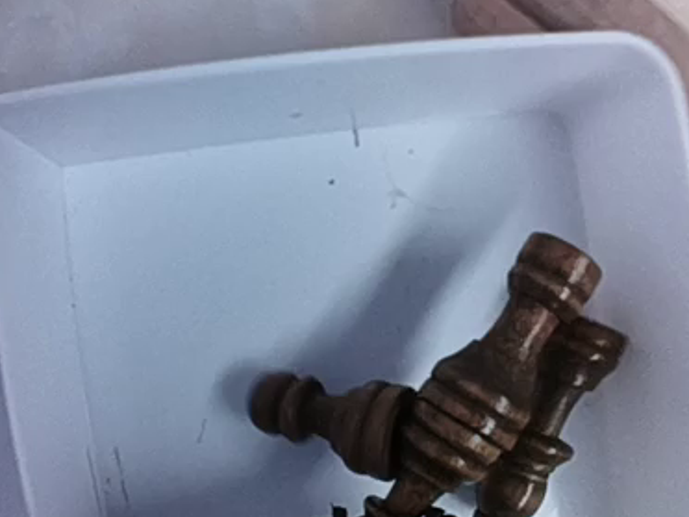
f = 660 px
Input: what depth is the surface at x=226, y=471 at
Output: around 114 millimetres
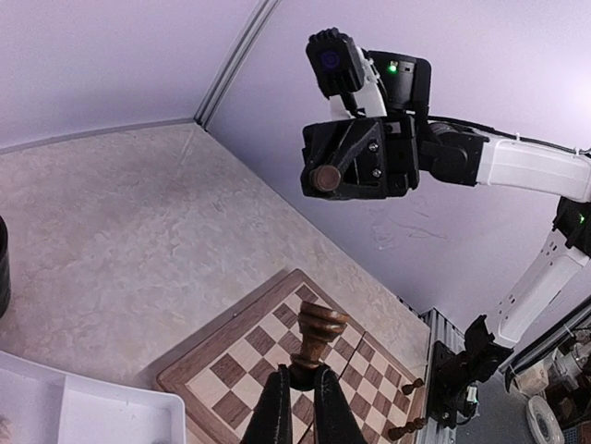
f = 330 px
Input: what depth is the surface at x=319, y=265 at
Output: around 584 millimetres
